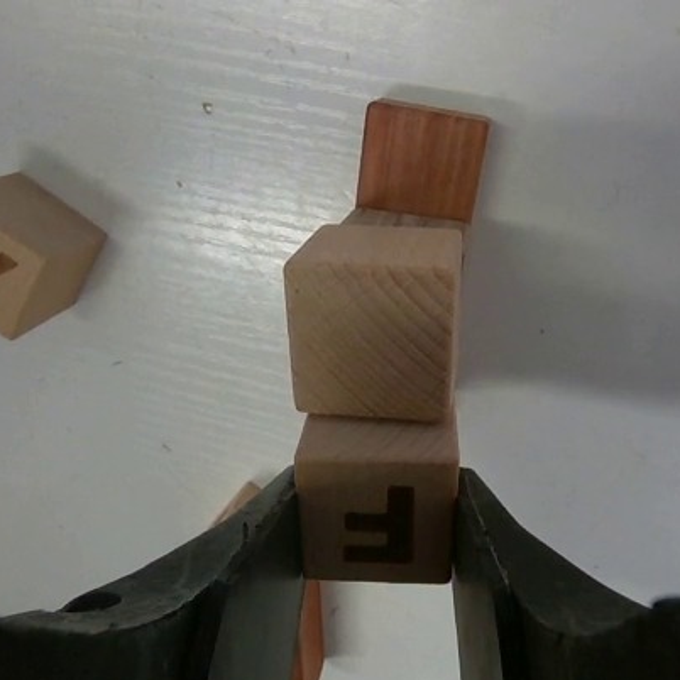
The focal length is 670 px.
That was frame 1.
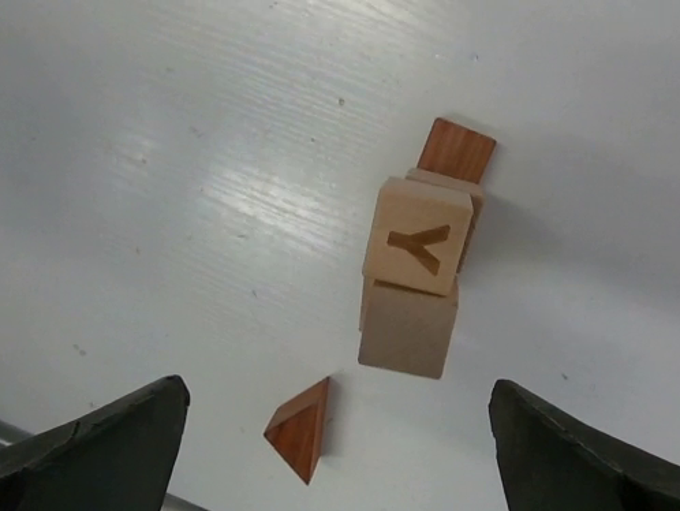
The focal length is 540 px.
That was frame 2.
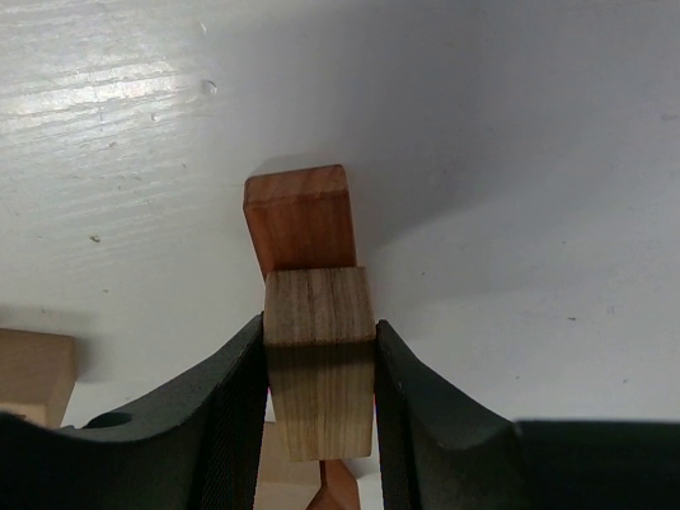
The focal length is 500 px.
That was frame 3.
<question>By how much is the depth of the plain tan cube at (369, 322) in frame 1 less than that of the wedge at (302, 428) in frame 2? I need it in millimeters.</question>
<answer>180 mm</answer>
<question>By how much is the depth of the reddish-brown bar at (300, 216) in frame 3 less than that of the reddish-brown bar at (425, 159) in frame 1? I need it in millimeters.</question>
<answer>23 mm</answer>
